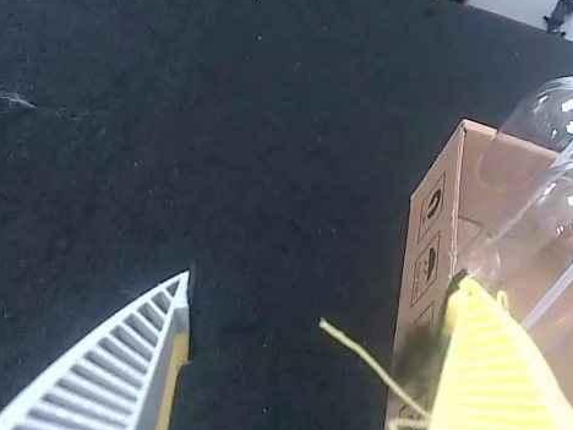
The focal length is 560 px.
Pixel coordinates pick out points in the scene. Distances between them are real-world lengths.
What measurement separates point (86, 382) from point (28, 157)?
0.542 feet

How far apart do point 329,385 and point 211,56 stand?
6.96 inches

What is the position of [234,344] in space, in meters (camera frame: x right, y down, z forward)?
(-0.019, 0.047, 0.203)

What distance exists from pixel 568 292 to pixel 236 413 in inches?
6.27

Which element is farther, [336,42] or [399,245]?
[336,42]

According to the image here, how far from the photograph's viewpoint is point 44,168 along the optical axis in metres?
0.22

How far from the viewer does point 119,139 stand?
24.4 cm

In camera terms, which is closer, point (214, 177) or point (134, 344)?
point (134, 344)

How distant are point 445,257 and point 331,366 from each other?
5.8 cm

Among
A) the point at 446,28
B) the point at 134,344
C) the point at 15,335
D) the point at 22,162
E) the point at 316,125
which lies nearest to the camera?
the point at 134,344

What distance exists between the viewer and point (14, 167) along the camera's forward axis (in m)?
0.22

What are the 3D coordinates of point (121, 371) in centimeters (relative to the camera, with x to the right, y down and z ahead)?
(-2.7, 2.6, 9.1)

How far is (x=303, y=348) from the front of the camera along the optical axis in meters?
0.21

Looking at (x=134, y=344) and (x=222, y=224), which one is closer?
(x=134, y=344)

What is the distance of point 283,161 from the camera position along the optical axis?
0.857 feet

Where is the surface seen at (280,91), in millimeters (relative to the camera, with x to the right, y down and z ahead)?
(-3, -64, 289)

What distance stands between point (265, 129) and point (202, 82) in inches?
1.61

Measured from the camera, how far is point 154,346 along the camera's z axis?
97 millimetres

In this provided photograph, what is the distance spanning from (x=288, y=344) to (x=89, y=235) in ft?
0.28

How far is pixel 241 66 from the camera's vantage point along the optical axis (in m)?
0.29

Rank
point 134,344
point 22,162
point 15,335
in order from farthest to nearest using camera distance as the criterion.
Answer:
point 22,162 → point 15,335 → point 134,344

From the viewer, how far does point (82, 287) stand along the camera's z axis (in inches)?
7.88

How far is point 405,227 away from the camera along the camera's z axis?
0.26 meters
